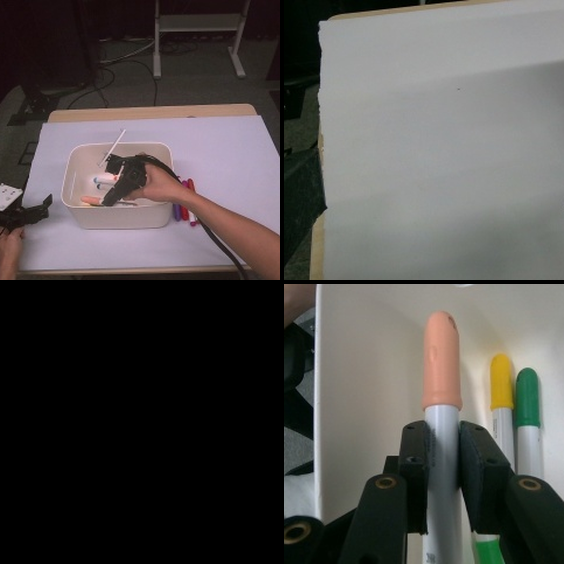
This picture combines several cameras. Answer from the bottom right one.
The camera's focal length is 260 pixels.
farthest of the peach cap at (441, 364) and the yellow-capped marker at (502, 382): The yellow-capped marker
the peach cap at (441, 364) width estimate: 0.6 inches
